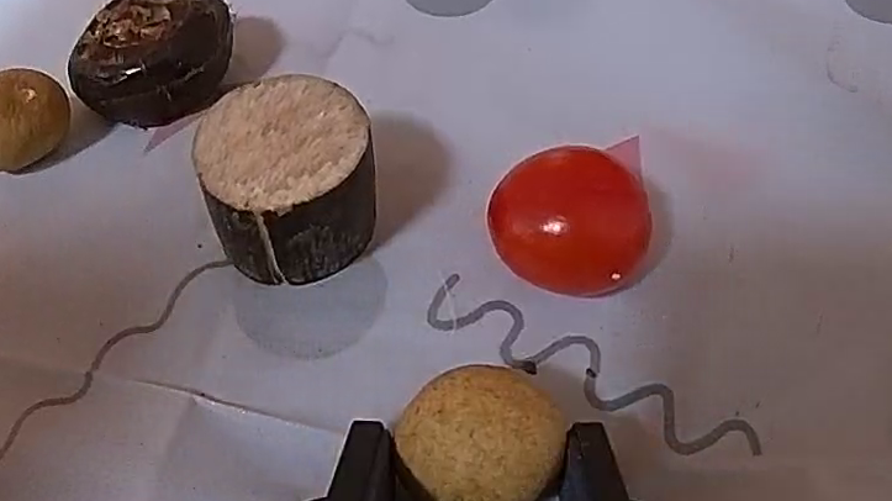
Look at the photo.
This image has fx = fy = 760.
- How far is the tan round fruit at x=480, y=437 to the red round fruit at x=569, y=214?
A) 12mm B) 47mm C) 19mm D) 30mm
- B
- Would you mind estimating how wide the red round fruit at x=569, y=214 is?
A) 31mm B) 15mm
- A
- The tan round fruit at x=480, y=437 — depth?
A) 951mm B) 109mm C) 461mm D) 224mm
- B
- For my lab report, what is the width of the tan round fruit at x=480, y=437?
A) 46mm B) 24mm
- B
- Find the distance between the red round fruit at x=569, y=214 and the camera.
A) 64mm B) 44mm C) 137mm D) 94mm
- C
